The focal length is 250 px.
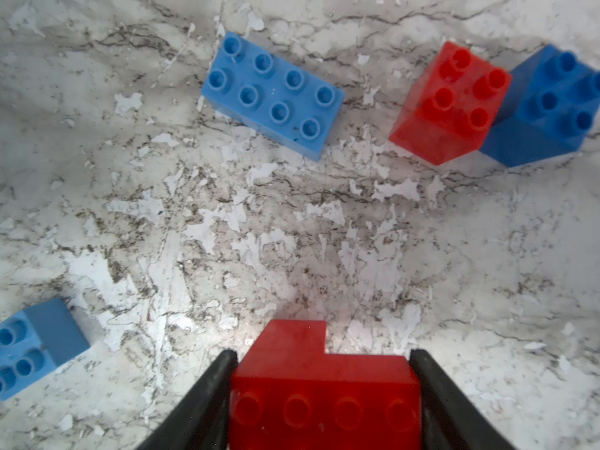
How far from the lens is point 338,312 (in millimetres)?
143

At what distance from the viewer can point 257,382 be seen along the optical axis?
7.0 cm

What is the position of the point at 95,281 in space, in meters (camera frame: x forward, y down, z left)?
(0.150, 0.029, 0.114)

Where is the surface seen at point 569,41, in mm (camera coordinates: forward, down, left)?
(132, -98, -153)

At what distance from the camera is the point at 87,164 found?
148mm

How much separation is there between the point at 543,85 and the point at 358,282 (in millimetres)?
118

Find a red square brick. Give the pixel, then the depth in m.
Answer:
(450, 102), 0.100 m

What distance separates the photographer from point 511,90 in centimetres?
11.1

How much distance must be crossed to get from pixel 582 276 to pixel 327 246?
5.87 inches

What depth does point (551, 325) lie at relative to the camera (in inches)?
5.37

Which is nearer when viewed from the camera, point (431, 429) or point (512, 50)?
point (431, 429)

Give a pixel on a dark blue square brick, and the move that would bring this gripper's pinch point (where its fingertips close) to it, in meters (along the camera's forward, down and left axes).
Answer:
(548, 104), offset (0.004, -0.098, -0.097)

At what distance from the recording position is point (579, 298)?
0.444 ft

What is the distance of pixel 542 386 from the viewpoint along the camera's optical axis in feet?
0.452

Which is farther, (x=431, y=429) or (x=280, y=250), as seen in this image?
(x=280, y=250)

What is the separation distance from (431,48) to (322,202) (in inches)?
3.97

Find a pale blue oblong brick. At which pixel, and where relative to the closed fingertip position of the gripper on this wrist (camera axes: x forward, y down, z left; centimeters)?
[272, 93], offset (2.8, -10.9, 2.0)

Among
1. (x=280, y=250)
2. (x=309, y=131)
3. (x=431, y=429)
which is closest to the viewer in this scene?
(x=431, y=429)

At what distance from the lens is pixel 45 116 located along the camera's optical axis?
14.9cm

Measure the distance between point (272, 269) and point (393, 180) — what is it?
0.271ft
